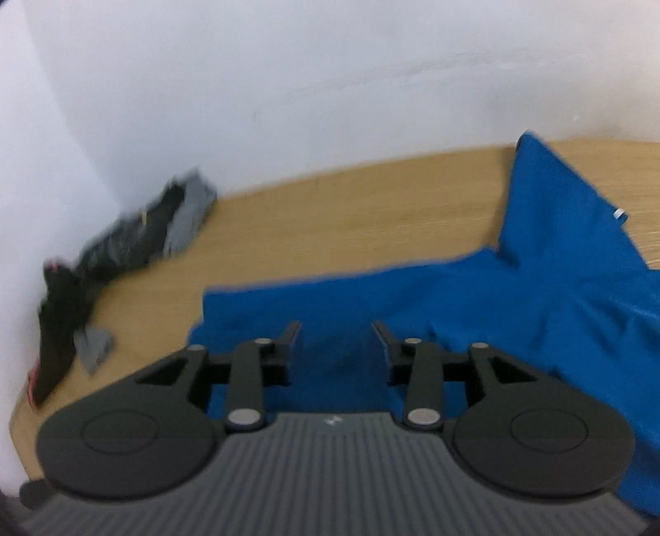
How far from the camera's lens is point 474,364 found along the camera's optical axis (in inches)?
3.22

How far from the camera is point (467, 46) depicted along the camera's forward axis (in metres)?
0.322

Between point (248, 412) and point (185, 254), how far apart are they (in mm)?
629

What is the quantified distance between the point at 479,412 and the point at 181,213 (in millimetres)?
791

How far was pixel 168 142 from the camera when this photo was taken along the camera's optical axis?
57.9cm

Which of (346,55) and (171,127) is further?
(171,127)

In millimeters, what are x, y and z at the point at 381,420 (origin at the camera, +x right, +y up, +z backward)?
(10, -29, -60)

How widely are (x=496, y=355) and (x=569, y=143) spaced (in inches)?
19.98

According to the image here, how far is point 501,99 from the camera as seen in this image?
1.195 ft

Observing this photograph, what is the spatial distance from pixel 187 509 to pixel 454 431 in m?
0.052

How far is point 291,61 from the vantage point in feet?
1.341

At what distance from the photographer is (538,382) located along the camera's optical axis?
0.216ft

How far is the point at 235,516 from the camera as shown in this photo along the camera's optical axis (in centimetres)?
3.5

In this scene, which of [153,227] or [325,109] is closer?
[325,109]

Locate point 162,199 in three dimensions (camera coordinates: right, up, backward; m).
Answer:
(-0.473, 0.232, -0.714)

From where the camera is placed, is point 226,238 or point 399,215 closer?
point 399,215

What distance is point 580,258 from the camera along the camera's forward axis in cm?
24.2
